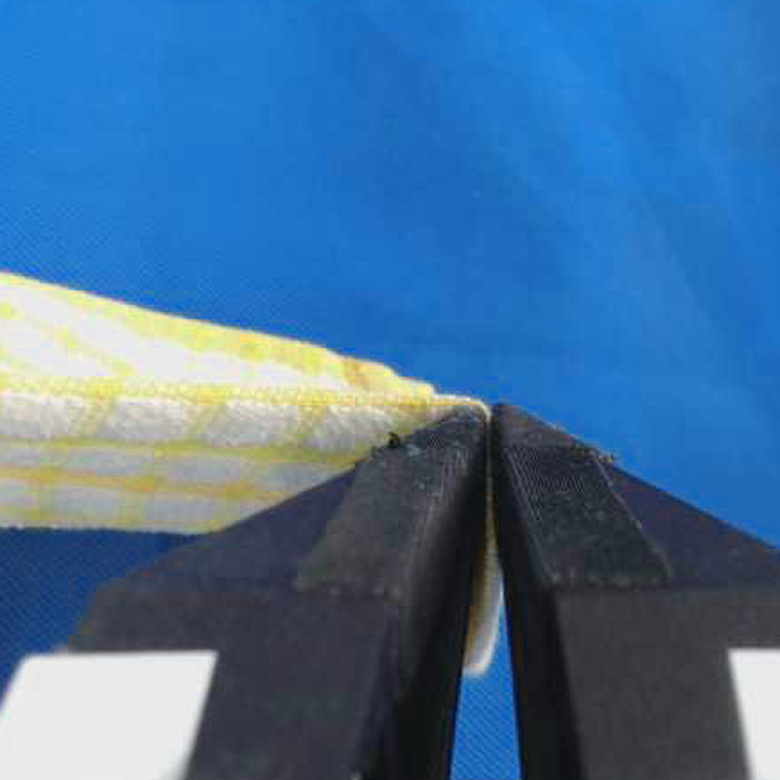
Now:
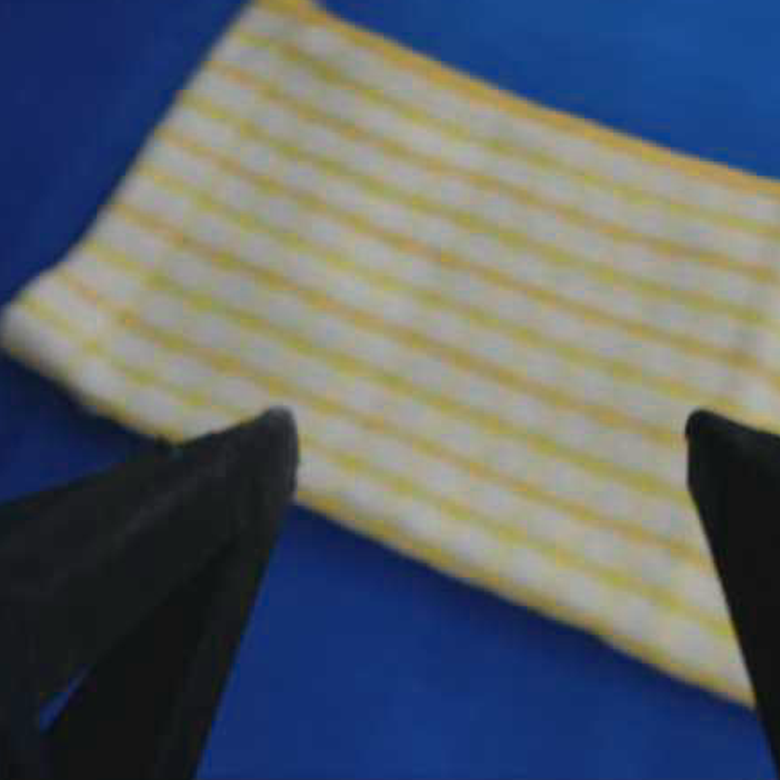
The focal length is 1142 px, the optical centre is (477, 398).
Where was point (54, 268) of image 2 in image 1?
out of view
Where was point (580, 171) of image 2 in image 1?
out of view
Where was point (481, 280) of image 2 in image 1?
out of view
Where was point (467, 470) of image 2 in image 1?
out of view
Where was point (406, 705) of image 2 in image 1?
out of view
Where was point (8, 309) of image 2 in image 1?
out of view
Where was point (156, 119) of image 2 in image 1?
out of view
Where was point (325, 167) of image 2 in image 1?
out of view
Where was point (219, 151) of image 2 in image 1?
out of view
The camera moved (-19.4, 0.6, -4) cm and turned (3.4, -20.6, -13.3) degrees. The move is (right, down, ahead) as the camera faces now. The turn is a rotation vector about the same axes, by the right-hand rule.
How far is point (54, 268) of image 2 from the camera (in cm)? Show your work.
Match in image 1: out of view, so can't triangulate
Depth ≈ 30.9 cm
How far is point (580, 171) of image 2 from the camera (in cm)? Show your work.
Match in image 1: out of view, so can't triangulate
Depth ≈ 32.4 cm
